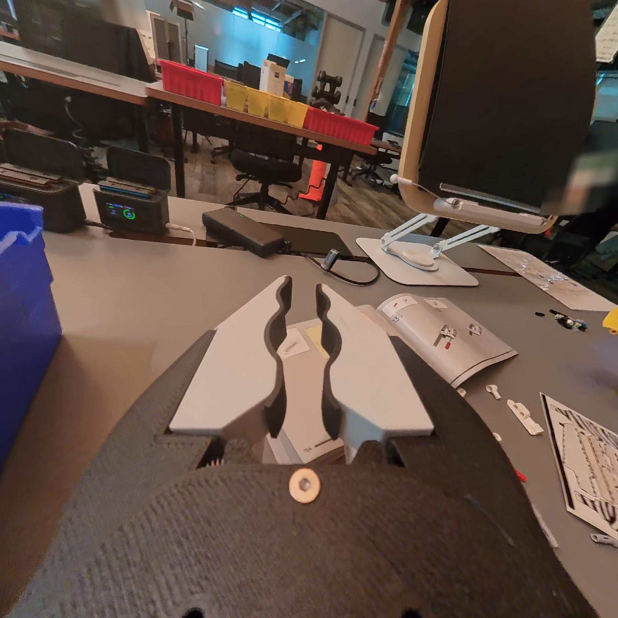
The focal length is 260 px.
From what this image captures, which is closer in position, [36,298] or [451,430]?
[451,430]

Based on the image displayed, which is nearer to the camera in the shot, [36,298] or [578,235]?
[36,298]

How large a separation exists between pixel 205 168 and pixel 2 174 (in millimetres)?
3257

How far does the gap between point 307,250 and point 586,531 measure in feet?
1.40

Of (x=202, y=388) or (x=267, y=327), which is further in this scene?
(x=267, y=327)

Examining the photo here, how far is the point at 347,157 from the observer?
62.70 inches

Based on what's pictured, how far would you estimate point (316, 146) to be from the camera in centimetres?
183.4

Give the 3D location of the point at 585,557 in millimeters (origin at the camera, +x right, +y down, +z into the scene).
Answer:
(196, 176, 184)

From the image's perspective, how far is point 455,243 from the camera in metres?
0.53

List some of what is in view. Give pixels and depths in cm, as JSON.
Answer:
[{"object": "white stand", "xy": [418, 264], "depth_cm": 50.0}, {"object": "blue bin", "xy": [20, 317], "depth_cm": 15.0}, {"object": "zebra-pattern sticker sheet", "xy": [588, 462], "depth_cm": 24.6}, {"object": "open instruction booklet", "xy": [444, 334], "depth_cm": 30.1}, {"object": "black power brick", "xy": [241, 231], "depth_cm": 39.5}]

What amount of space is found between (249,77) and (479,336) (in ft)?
8.44

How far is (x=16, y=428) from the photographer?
0.15 meters

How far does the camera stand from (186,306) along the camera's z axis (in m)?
0.28

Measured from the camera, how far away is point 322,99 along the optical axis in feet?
5.28

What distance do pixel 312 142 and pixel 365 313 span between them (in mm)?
1943

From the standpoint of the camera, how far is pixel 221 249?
1.244 ft

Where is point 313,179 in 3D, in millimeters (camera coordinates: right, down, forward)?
(56, -1447, 2896)

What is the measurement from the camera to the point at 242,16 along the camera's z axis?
4.99 metres
